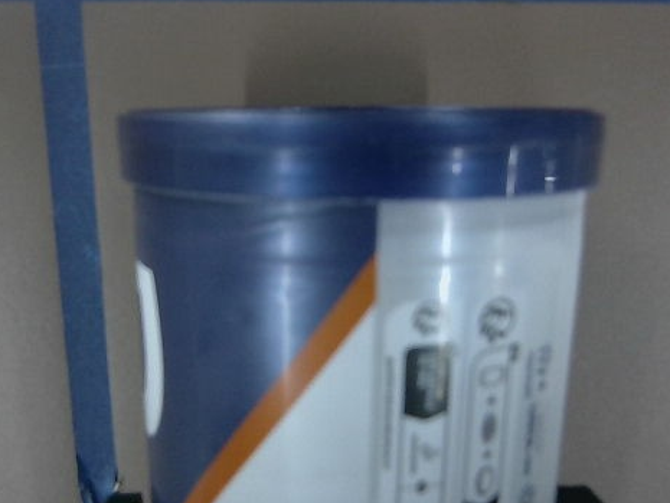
Checking: how far is the can at [407, 348] from my camera right now? Report lengths in metres.
0.087
Checking: how far is pixel [332, 100] from my camera right now? Report lengths in metres.
0.150
Which has the larger depth value, pixel [631, 257] or pixel [358, 267]?
pixel [631, 257]
